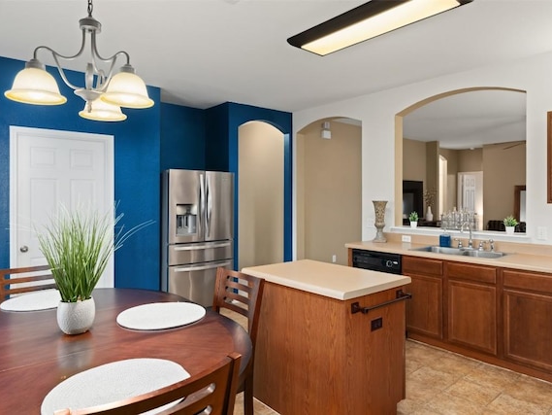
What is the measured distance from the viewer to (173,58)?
331 cm

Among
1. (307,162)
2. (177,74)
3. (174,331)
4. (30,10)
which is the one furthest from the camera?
(307,162)

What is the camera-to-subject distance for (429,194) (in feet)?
28.8

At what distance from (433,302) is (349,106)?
2.54m

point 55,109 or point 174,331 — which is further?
point 55,109

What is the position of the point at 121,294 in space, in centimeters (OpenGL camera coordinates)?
(-92, -52, -227)

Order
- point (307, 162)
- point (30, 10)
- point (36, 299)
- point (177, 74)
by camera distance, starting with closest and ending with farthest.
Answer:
point (36, 299) < point (30, 10) < point (177, 74) < point (307, 162)

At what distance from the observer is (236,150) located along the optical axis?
4.91 meters

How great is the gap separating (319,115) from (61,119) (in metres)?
3.00

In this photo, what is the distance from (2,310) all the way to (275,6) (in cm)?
228

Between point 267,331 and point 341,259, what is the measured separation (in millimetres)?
4512

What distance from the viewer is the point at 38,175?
3.54 meters

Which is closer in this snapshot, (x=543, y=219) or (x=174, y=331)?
(x=174, y=331)

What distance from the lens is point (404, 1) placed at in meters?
2.15

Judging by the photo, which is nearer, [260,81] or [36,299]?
[36,299]

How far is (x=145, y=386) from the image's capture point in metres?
1.15

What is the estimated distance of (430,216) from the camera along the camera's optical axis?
8.21m

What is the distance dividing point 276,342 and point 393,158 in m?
2.68

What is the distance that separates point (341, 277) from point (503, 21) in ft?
6.87

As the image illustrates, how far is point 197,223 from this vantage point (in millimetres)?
4362

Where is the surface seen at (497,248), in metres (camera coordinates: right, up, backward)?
(2.00, -0.37, -3.35)

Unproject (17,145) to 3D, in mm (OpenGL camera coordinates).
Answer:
(-2296, 553, -3418)

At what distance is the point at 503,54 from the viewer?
314 centimetres
